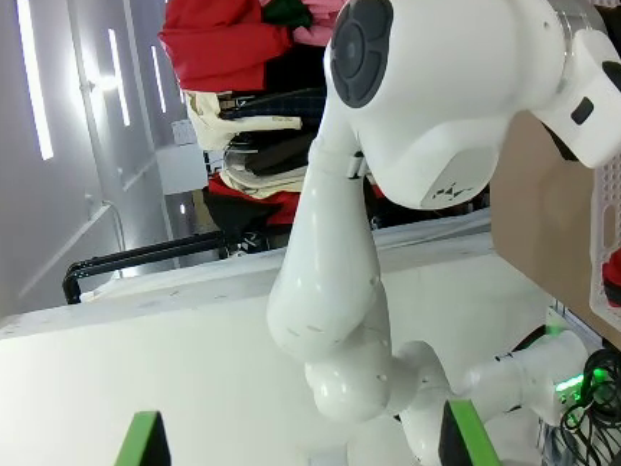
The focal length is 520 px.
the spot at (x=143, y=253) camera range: 2.16 metres
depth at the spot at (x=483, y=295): 2.09 metres
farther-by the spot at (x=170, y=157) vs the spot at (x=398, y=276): 3.77 metres
